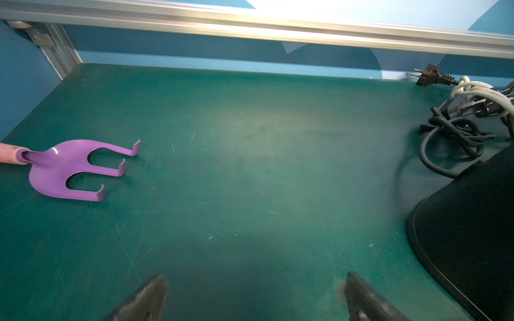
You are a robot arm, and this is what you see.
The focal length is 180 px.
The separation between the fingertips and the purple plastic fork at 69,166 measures 215 mm.
